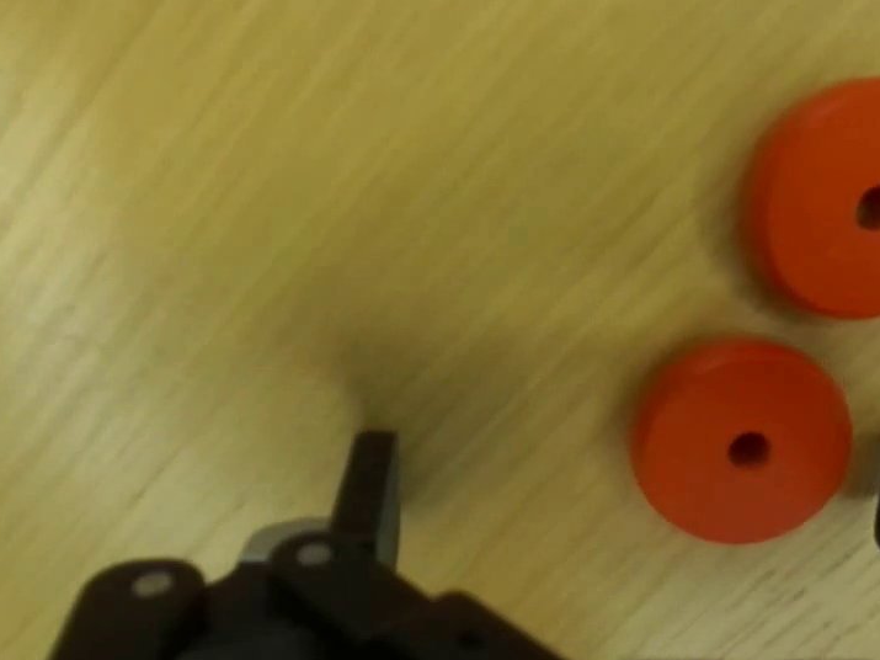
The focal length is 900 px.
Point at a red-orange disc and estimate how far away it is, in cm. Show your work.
Pixel: (740, 422)
Edge pixels: (632, 440), (851, 440)
Size in the image = 851 − 632 = 219 px
Real size ≈ 3.7 cm
Distance from the camera = focal length × real size ÷ size in the image = 900 × 3.7 ÷ 219 = 15.2 cm
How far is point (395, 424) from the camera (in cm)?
15.8
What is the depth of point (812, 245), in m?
0.14
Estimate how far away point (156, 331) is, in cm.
15.0
